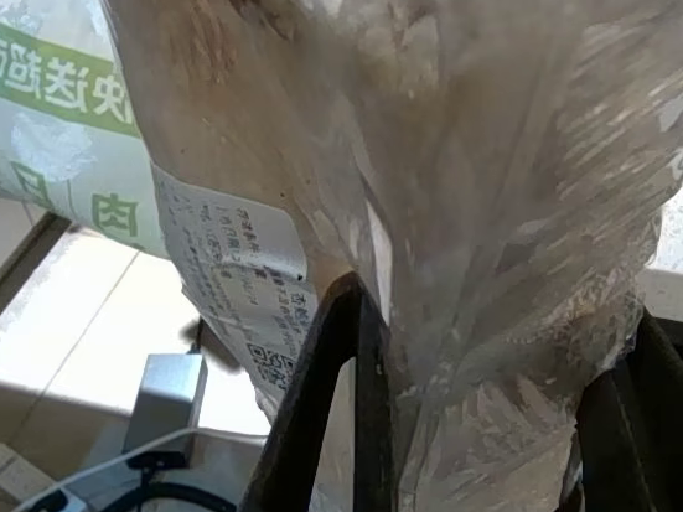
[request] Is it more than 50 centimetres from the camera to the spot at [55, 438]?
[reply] Yes
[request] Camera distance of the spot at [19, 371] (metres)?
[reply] Approx. 1.449 metres
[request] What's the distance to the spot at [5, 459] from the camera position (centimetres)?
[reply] Approx. 129.8 centimetres
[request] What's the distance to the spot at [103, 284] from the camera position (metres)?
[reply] Approx. 1.590 metres
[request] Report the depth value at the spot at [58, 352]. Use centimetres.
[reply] Approx. 147.1 centimetres
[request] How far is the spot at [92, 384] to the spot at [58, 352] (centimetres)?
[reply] Approx. 10.8 centimetres
